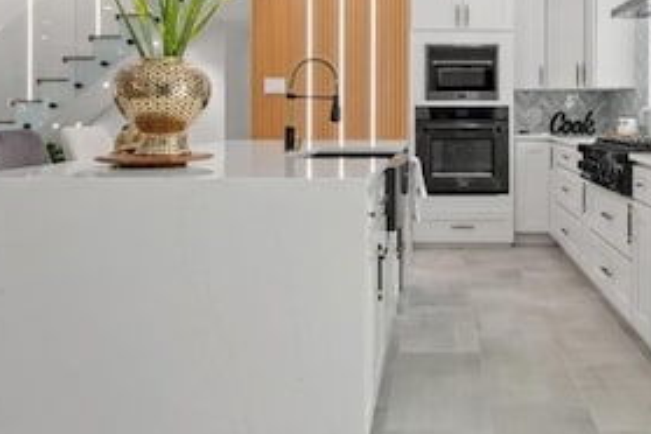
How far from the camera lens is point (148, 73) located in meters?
2.08

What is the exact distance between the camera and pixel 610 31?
17.5ft

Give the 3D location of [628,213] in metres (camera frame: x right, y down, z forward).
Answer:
(1.39, -0.01, 3.22)

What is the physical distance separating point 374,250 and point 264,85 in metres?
3.47

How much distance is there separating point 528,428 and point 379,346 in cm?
56

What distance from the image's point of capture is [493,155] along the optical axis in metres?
5.51

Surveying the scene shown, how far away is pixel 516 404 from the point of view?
8.71ft

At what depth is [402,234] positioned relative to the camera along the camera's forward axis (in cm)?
351

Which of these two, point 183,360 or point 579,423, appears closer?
point 183,360

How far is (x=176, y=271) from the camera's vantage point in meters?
2.00

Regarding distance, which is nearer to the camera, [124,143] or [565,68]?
[124,143]

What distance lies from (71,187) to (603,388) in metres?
1.98

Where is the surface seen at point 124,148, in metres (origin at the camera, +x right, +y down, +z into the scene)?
(-0.58, -0.22, 2.30)

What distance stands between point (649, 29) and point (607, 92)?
0.95m

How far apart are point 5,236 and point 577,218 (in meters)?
3.45

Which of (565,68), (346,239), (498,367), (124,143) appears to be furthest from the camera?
(565,68)

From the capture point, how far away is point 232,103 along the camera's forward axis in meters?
10.1

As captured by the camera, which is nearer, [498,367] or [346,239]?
[346,239]

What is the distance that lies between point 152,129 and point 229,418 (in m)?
0.81

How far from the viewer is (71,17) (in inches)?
355

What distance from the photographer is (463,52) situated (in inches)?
214

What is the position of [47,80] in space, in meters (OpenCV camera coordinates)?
(-3.12, -1.61, 8.97)

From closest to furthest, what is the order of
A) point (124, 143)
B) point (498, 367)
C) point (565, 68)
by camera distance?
point (124, 143) < point (498, 367) < point (565, 68)
